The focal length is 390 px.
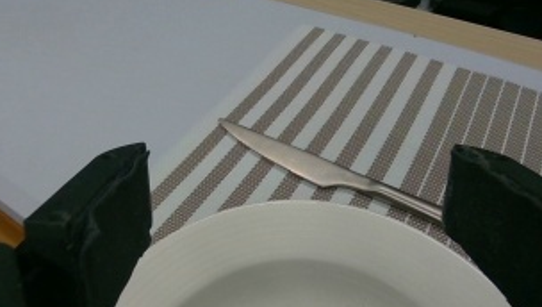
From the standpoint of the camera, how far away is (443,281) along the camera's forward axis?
7.02 inches

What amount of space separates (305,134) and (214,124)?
0.069 meters

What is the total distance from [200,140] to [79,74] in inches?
5.80

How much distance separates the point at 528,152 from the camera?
0.883 ft

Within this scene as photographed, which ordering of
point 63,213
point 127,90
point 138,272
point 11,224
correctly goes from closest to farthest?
point 63,213 → point 138,272 → point 11,224 → point 127,90

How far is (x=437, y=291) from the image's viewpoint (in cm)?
17.7

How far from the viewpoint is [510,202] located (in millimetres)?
76

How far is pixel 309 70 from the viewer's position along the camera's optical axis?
0.334 meters

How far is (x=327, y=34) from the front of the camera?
370mm

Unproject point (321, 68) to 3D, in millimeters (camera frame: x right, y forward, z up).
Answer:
(44, 335, 74)

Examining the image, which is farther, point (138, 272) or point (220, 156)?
point (220, 156)

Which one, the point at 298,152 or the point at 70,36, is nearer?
the point at 298,152

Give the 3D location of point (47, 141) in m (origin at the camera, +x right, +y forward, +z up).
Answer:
(-0.168, 0.285, 0.009)

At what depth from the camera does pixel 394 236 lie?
0.193 meters

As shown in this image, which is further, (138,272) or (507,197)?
(138,272)

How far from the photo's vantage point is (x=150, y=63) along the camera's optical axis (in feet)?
1.142

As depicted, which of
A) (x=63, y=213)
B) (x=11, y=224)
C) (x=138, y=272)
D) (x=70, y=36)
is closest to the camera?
(x=63, y=213)

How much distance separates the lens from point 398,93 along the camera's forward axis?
0.312m

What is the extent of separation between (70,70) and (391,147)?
0.935ft

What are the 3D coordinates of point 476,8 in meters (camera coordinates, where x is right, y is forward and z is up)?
(0.844, 1.578, 0.597)

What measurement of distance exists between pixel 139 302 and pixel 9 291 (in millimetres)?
133

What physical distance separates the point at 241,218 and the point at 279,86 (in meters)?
0.151

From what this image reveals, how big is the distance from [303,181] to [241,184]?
41 mm
